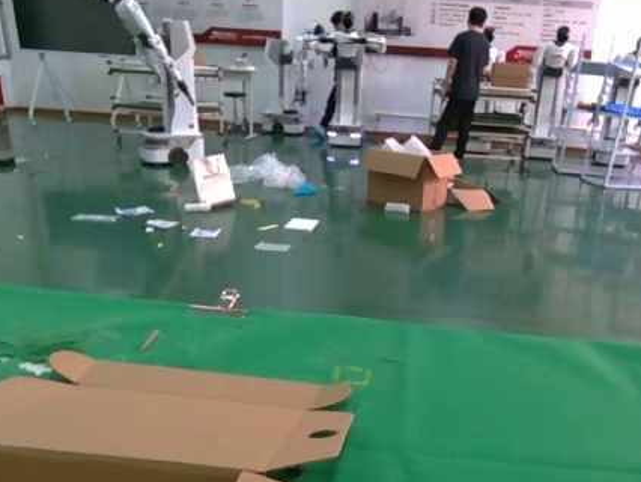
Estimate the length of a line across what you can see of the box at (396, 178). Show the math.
Real size ≈ 55.5 cm
Endpoints: (369, 176), (447, 183)
Size in the image = √((447 - 369)² + (183 - 176)²) = 78 px
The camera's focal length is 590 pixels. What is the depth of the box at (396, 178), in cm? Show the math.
Depth = focal length × real size / size in the image = 590 × 55.5 / 78 = 419.8 cm
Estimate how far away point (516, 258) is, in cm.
335.4
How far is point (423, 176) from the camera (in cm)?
406.5
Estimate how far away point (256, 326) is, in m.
0.741
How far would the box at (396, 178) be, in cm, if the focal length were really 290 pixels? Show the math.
Depth = focal length × real size / size in the image = 290 × 55.5 / 78 = 206.3 cm
